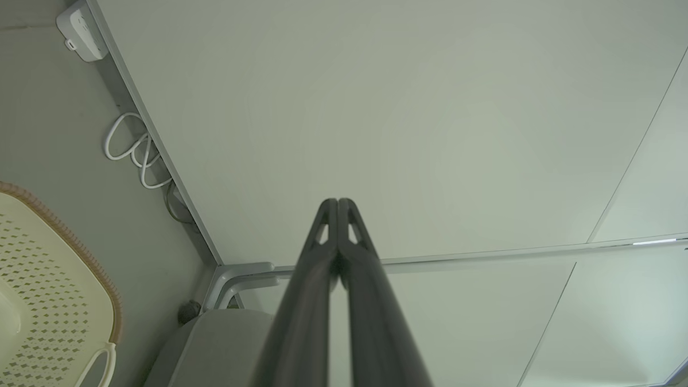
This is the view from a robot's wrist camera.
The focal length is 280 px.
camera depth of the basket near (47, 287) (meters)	0.386
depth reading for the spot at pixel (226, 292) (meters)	0.925
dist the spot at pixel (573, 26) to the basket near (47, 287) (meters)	1.005
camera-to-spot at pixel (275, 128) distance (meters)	0.644
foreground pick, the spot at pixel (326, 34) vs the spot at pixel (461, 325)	spot at pixel (326, 34)
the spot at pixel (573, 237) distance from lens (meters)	0.858
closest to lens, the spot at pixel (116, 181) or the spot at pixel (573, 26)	spot at pixel (573, 26)
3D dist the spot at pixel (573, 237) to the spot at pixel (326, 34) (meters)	0.932
